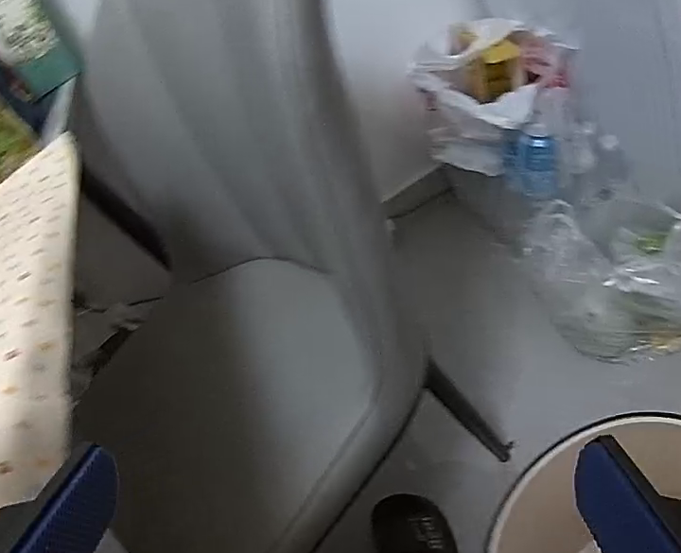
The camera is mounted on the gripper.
> Checking: how far is the bin at (543, 537) from the white bag at (491, 113)?
That's roughly 64.6 cm.
> distance from the dark shoe at (420, 542) to the point at (447, 18)?
Roughly 99.6 cm in a straight line.
> Of the dark shoe at (420, 542) and the point at (486, 302), is the latter farther from the camera? Return a boolean.
true
> Tell me the distance from the viewpoint to the bin at (543, 537).
Estimated at 48.4 cm.
> What's the depth to the point at (385, 546)?
Around 82.4 cm.
> Compute the depth of the white bag at (491, 113) in camera coordinates.
It's roughly 88.3 cm from the lens.
> Which object lies further away from the lens, the point at (447, 18) or the point at (400, 324)?
The more distant is the point at (447, 18).
> Can you tell me which is farther away, the point at (317, 405) or the point at (488, 283)?
The point at (488, 283), it's more distant.
